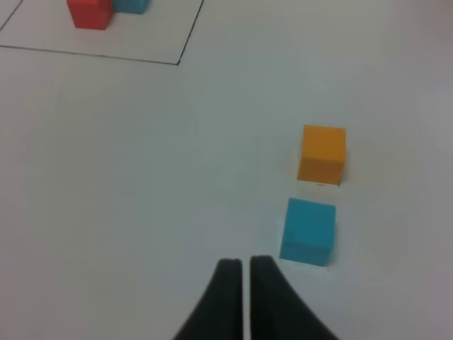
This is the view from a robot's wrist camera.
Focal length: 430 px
Input: How far would my fingertips travel in a straight line to get to the orange cube at pixel (323, 159) in centimetres? Roughly is fine. Return JSON.
Output: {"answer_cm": 29}
Input: lateral delta fingertips to the cyan-blue block at pixel (308, 234)
Measure in centimetres. Roughly is fine. Return JSON. Count right as positive.
Output: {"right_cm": 7}
Input: How far past the fingertips, in the pointing direction, is the cyan-blue block at pixel (308, 234) in centimetres? Roughly is fine. Return JSON.
Output: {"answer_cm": 21}
